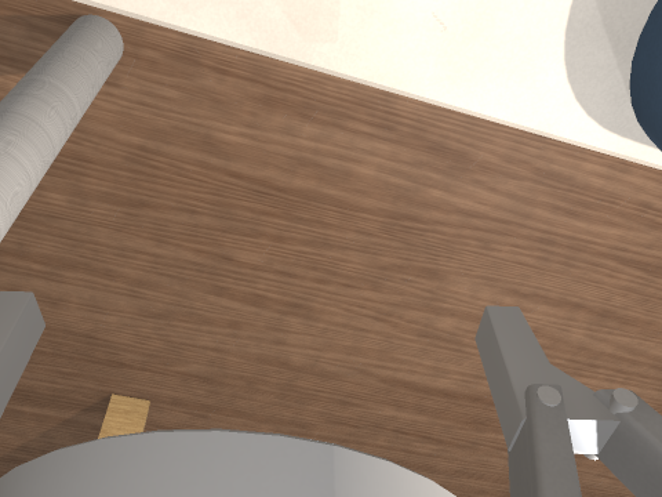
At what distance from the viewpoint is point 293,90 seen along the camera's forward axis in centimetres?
101.4

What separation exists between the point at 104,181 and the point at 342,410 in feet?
3.143

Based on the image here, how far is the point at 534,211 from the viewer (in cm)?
120.9

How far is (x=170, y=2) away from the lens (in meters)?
0.131

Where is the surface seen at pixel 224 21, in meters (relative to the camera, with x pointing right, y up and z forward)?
(-0.026, 0.054, 0.134)

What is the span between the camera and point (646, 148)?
0.161 meters

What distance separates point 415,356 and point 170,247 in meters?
0.704

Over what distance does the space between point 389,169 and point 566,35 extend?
996 mm

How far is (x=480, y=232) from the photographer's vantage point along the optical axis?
124.1cm

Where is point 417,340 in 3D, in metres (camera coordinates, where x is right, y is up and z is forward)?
(0.220, -0.236, 1.468)

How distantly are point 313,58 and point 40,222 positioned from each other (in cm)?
122.0

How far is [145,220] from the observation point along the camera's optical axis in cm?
119.2

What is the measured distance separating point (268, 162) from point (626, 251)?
81.5 cm

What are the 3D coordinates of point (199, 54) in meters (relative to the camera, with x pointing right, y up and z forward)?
(-0.228, 0.335, 0.964)

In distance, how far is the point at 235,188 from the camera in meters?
1.147

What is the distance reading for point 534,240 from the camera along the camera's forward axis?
1.261 metres

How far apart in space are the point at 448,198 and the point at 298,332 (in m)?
0.522

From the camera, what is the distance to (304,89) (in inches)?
39.87
